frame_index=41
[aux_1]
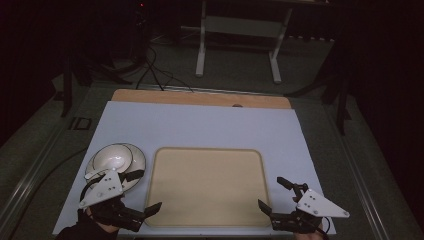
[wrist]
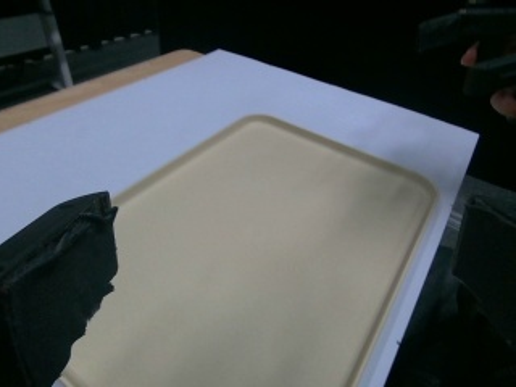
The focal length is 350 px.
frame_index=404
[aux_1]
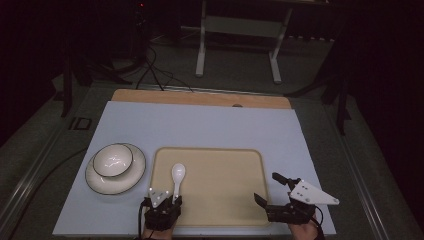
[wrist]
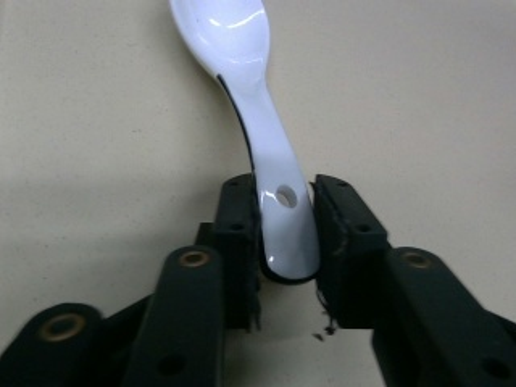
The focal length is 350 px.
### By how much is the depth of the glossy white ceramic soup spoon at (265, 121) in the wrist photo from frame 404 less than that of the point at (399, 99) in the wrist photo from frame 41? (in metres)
0.929

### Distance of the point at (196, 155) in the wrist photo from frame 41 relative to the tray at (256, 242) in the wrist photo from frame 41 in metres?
0.148

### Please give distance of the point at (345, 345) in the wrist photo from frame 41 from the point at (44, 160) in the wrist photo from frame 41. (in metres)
0.373

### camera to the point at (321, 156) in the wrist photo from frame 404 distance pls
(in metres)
0.139

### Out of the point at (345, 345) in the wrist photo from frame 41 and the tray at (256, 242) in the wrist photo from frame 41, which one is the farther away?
tray at (256, 242) in the wrist photo from frame 41

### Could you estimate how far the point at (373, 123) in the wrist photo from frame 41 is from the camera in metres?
0.525

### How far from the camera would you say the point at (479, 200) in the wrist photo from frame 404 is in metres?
0.155

